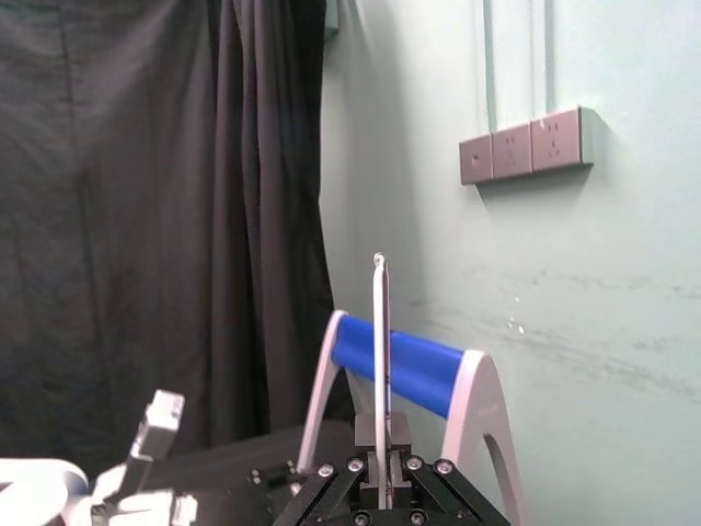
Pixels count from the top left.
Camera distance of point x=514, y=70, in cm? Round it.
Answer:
About 79 cm.
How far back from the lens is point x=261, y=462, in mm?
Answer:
About 742 mm.
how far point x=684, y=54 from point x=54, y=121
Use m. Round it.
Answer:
About 1.39 m.
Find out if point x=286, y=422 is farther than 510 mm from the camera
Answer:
Yes.
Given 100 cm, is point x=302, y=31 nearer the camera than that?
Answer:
No.
